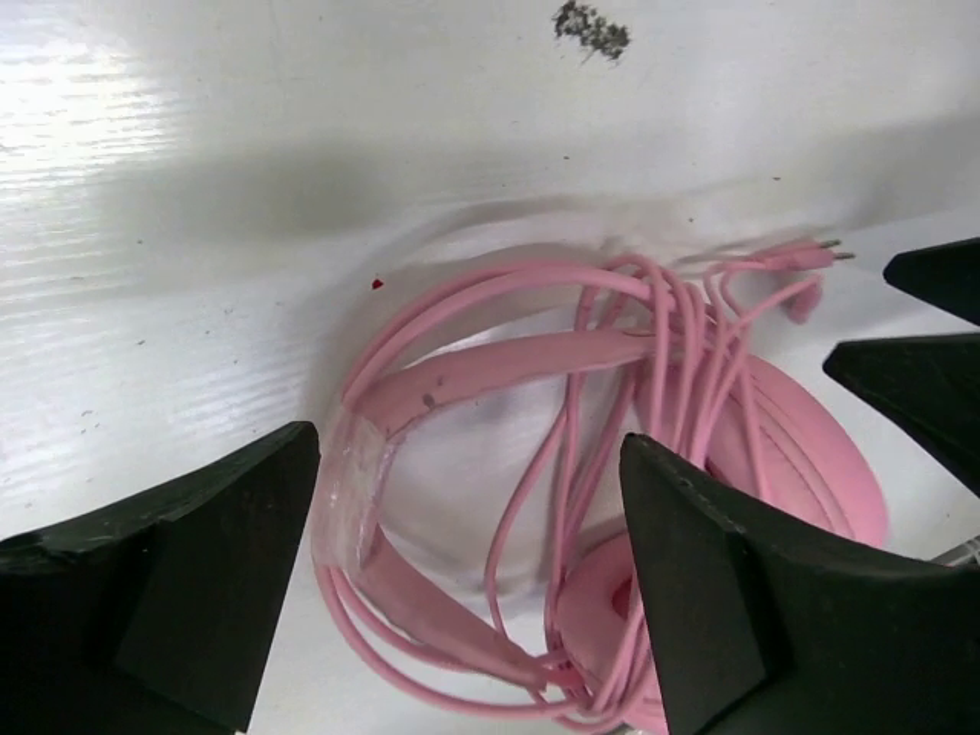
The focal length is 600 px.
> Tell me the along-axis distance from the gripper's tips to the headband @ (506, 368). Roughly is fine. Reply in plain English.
Only counting the approach direction, the headband @ (506, 368) is forward of the fingertip plane by 3cm.
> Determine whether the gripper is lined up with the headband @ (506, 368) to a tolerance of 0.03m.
yes
